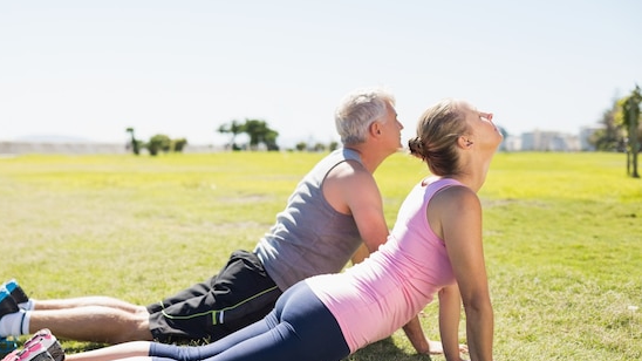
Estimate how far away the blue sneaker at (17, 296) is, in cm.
502.5
